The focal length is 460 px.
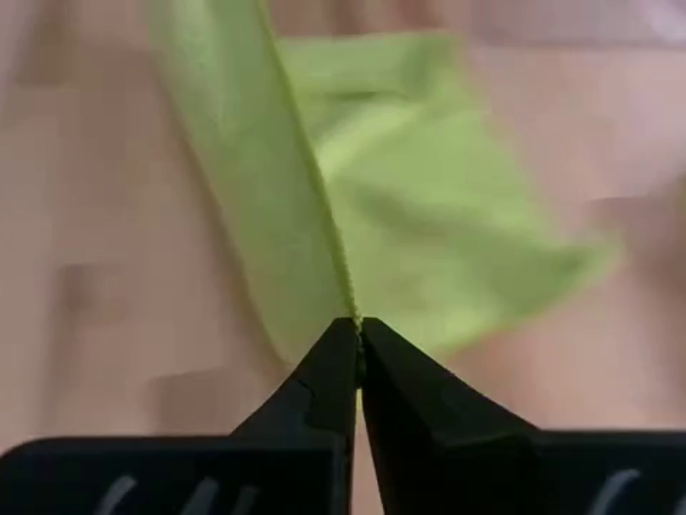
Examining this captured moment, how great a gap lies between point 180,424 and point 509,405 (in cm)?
15.7

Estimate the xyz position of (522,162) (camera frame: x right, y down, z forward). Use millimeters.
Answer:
(115, -61, 305)

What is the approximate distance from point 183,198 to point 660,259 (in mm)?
284

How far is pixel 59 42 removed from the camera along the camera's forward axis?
288 millimetres

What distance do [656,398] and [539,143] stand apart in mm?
167

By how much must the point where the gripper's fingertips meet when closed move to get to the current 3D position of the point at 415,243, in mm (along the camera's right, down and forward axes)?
(36, -27, 155)

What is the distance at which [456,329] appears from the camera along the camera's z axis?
245mm

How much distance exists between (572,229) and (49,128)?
0.316 m

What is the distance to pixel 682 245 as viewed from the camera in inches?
11.64

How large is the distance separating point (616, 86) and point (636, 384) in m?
0.226

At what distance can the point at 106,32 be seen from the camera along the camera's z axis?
0.980 feet

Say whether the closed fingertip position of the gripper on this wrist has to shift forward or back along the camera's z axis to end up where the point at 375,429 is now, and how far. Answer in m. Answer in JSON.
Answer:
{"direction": "back", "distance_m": 0.023}

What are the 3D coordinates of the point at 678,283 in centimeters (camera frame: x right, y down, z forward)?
(19.7, 1.6, 28.2)

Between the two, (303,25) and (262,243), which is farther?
(303,25)

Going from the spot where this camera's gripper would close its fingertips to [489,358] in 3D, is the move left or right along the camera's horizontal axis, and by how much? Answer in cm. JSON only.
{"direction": "right", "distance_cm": 7.0}

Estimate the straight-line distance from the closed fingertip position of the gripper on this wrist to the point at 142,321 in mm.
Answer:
151

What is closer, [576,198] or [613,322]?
[613,322]

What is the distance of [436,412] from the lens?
0.064 m

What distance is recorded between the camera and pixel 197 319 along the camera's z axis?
0.737 ft

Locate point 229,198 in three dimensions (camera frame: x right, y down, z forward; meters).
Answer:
(-0.064, -0.033, 0.256)

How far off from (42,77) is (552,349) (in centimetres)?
33.7

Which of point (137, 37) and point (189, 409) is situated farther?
point (137, 37)

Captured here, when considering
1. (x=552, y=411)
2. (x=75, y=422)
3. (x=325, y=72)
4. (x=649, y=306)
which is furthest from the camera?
(x=325, y=72)

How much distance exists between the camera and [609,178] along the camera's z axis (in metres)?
0.311

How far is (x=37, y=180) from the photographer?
24.3 centimetres

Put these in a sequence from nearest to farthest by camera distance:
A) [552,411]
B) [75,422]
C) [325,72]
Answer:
1. [75,422]
2. [552,411]
3. [325,72]

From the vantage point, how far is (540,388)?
23.9 cm
